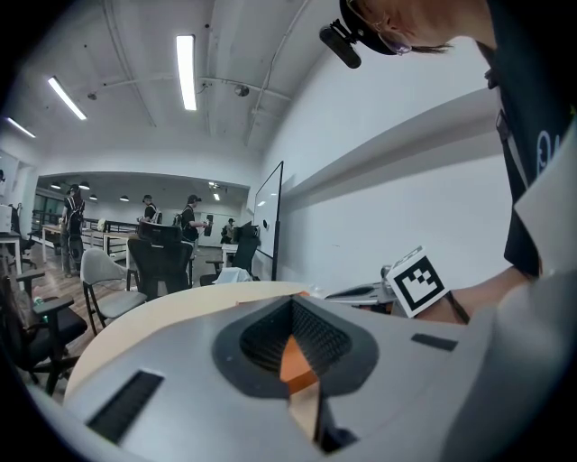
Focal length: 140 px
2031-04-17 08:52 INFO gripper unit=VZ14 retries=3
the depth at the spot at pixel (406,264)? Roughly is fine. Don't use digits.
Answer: One hundred thirty-three millimetres.
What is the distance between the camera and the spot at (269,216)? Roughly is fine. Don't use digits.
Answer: One thousand three hundred eighty-five millimetres.
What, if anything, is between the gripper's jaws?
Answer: An orange object is visible between the gripper's dark jaws.
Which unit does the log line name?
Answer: VZ14
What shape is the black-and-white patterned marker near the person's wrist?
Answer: Roughly square
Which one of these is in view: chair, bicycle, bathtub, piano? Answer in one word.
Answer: Chair
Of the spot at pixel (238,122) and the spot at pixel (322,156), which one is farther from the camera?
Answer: The spot at pixel (238,122).
